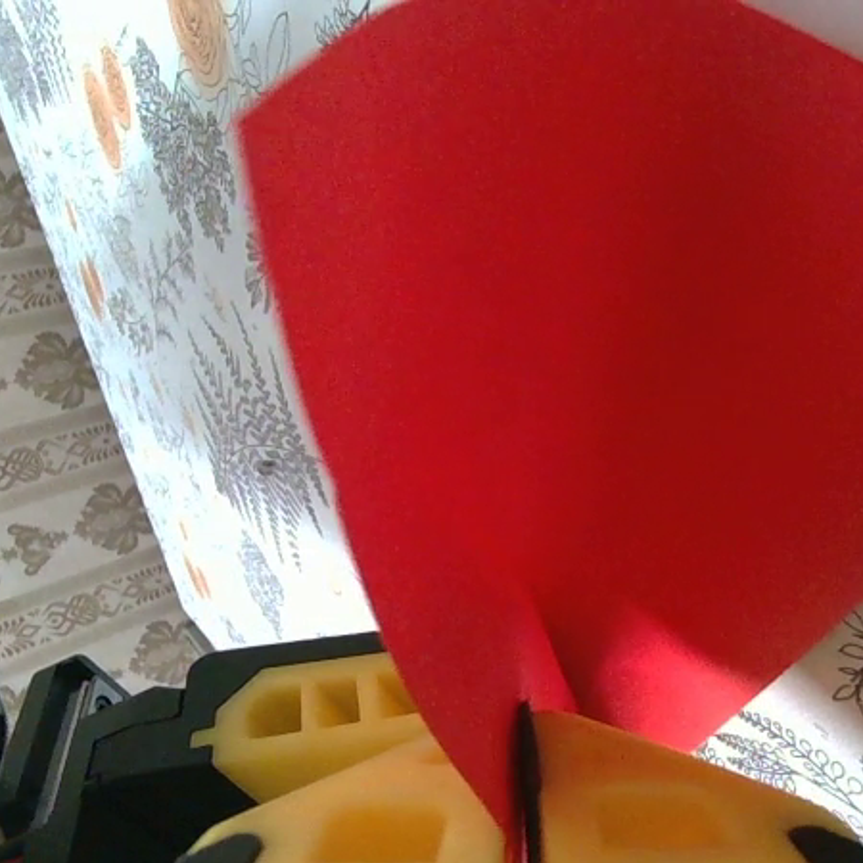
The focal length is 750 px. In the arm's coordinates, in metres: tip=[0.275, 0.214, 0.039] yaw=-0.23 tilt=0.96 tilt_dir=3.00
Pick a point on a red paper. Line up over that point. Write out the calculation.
Red paper: at (674, 317)
Spot straight below the gripper: (604, 695)
Gap right in the image: about 0.001 m
Gap up in the image: about 0.050 m
Image right, in the arm's axes = (cos(yaw), sin(yaw)) = (cos(-0.23), sin(-0.23)) = (0.974, -0.228)
Image up, in the arm's axes = (-sin(yaw), cos(yaw)) = (0.228, 0.974)
Move = gap right * image right + gap up * image up = 0.001 * (0.974, -0.228) + 0.050 * (0.228, 0.974) = (0.012, 0.048) m
New position = tip + move = (0.275, 0.214) + (0.012, 0.048) = (0.287, 0.262) m
Distance to move = sqrt(0.012^2 + 0.048^2) = 0.049 m
Lined up before moving (within 0.02 m)? 0.049 >= 0.02, so no
